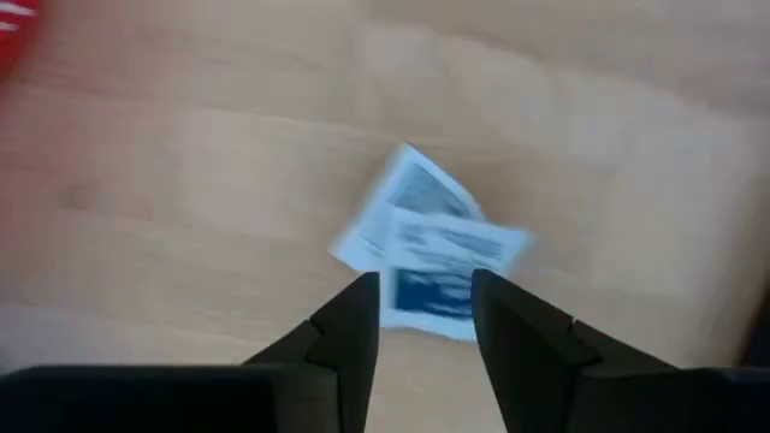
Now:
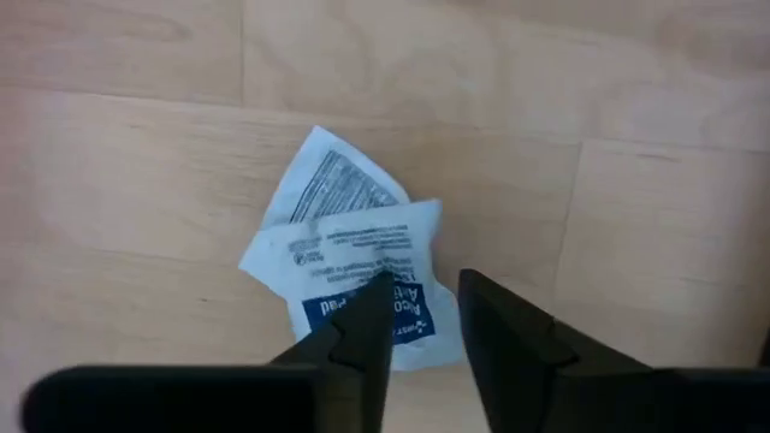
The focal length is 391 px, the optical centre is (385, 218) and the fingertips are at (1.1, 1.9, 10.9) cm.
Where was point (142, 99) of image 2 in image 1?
[268, 117]
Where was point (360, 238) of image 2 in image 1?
[431, 234]
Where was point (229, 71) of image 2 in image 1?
[341, 98]
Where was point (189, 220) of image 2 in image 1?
[298, 211]
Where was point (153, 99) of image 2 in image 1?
[277, 117]
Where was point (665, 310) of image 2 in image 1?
[674, 296]
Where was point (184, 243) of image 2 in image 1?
[292, 228]
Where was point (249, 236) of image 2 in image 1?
[345, 225]
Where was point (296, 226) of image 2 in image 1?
[385, 220]
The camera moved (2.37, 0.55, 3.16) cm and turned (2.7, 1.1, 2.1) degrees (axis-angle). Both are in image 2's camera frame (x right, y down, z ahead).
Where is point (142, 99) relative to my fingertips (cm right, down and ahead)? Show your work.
Match in image 1: (268, 117)
Lens distortion: small
With the camera's turn undone = (268, 117) rotated by (-2.7, -1.1, -2.1) degrees = (258, 140)
Disparity in x = 258 − 142 = 116 px
Pixels from centre = 258 − 385 = -127 px
Depth = (focal length × move right − pixels from centre × move ahead) / disparity = (391 × 2.37 − (-127) × 3.16) / 116 = (926.67 − (-401.32)) / 116 = 1327.99 / 116 = 11.4 cm
Right of the camera = (x − centre x) × depth / focal length = (142 − 385) × 11.4 / 391 = -7.1 cm
Down from the camera = (y − centre y) × depth / focal length = (99 − 218) × 11.4 / 391 = -3.5 cm
Offset = (right, down, depth) − fingertips = (-7.1, -3.5, 11.4) − (1.1, 1.9, 10.9) = (-8.2, -5.4, 0.5) cm
Between the fingers? no
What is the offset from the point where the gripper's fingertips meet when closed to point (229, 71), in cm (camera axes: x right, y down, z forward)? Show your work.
Match in image 1: (341, 98)
Lens distortion: small
With the camera's turn undone = (341, 98) rotated by (-2.7, -1.1, -2.1) degrees = (330, 119)
Disparity in x = 330 − 229 = 101 px
Pixels from centre = 330 − 385 = -55 px
Depth = (focal length × move right − pixels from centre × move ahead) / disparity = (391 × 2.37 − (-55) × 3.16) / 101 = (926.67 − (-173.8)) / 101 = 1100.47 / 101 = 10.9 cm
Right of the camera = (x − centre x) × depth / focal length = (229 − 385) × 10.9 / 391 = -4.3 cm
Down from the camera = (y − centre y) × depth / focal length = (71 − 218) × 10.9 / 391 = -4.1 cm
Offset = (right, down, depth) − fingertips = (-4.3, -4.1, 10.9) − (1.1, 1.9, 10.9) = (-5.4, -6.0, 0.0) cm
Between the fingers? no
